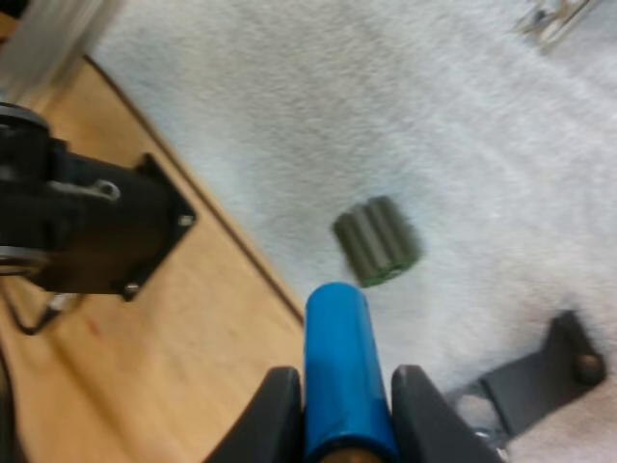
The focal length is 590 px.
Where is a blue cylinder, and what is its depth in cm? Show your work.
Pixel: (342, 358)
Endpoints: (305, 373), (380, 371)
Size in the image = sqrt((380 - 305)^2 + (373 - 371)^2) = 75 px
Physical size ≈ 1.5 cm
Depth = focal length * physical size / size in the image = 590 * 1.5 / 75 = 11.8 cm
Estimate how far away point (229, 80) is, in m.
0.439
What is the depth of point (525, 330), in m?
0.319
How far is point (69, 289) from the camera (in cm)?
42.0
